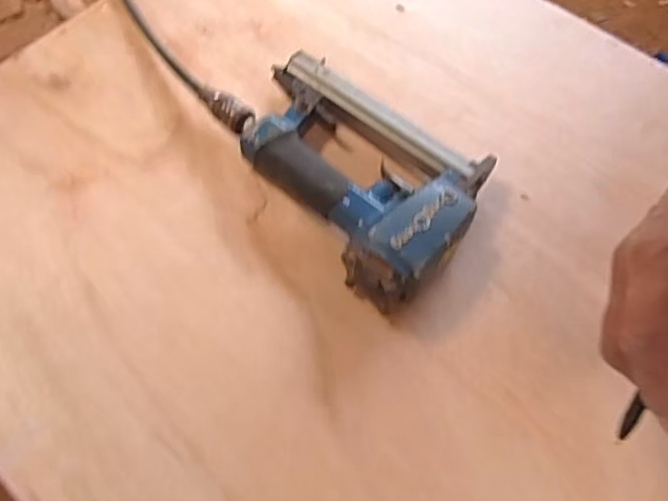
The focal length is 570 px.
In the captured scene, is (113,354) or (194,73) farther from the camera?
(194,73)

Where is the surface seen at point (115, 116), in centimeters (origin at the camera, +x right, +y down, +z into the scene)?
(-17.6, -10.8, 44.9)

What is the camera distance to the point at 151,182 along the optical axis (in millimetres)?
422

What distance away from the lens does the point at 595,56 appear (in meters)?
0.507

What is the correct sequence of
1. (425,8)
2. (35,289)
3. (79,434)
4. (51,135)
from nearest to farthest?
(79,434)
(35,289)
(51,135)
(425,8)

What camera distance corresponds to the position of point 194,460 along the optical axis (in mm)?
343

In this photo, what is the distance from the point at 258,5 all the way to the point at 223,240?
24.3 centimetres

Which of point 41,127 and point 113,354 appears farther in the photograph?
point 41,127

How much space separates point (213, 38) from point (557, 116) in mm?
301

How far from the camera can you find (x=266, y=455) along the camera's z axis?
34.6cm

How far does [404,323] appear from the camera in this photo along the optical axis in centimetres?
38.9

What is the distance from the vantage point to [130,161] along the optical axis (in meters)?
0.431

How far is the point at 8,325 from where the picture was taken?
37.1 centimetres

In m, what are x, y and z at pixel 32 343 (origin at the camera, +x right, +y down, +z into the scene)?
(-0.199, 0.061, 0.366)

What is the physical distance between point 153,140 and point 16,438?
23.1cm

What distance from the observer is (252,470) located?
34.2cm

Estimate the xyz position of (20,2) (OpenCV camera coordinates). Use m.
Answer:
(-0.562, -0.444, 0.989)

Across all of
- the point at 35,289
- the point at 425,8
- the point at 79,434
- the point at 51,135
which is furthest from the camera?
the point at 425,8

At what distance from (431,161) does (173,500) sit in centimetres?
28.1

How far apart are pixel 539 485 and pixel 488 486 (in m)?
0.030

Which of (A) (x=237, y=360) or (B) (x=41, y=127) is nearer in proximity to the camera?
(A) (x=237, y=360)

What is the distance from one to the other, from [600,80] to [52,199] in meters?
0.460

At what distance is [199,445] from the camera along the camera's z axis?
348 millimetres
